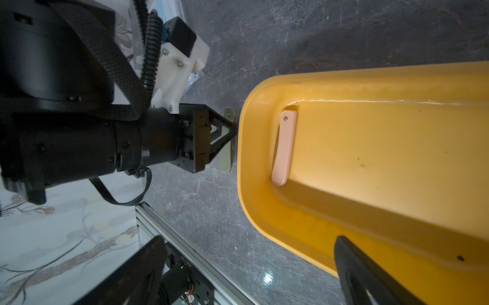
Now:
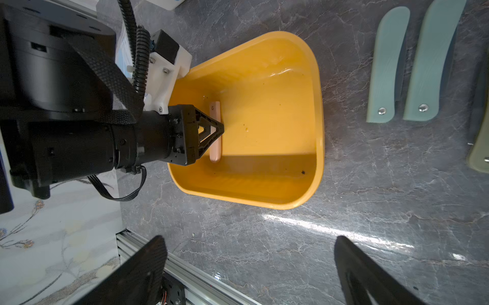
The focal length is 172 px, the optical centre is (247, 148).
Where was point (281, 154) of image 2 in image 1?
[419, 220]
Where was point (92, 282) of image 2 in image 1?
[112, 248]
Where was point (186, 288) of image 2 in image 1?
[216, 290]
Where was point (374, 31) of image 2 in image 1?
out of view
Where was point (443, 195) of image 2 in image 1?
out of view
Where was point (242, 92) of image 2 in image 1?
[370, 112]
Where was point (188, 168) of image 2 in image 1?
[257, 190]
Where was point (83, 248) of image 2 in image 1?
[103, 217]
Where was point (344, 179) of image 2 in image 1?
out of view
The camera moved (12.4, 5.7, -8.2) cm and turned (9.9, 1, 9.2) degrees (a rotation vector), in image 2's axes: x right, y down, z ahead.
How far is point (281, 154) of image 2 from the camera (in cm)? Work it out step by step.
Same point in image 1: (419, 220)
Lens distortion: small
Corrected for the turn = (419, 220) rotated by (-9.9, -1, -9.2) degrees = (438, 225)
Disparity in x = 438 - 281 = 157 px
Pixels from centre = 438 - 247 = 191 px
Depth = (focal length * move right - pixels from centre * move ahead) / disparity = (172 * 12.4 - 191 * (-8.2)) / 157 = (2132.8 - (-1566.2)) / 157 = 3699 / 157 = 23.6 cm
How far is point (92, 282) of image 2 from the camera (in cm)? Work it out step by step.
Same point in image 1: (112, 248)
Lens distortion: small, but non-square pixels can throw off triangulation
Estimated depth ~ 59.4 cm
